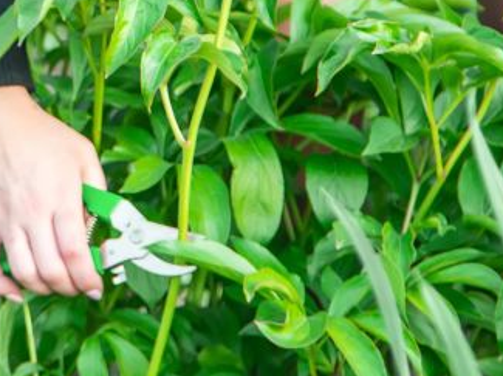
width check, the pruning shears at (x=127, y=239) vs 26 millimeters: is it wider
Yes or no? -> Yes.
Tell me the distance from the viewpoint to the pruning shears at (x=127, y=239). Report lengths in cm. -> 199.6 centimeters.
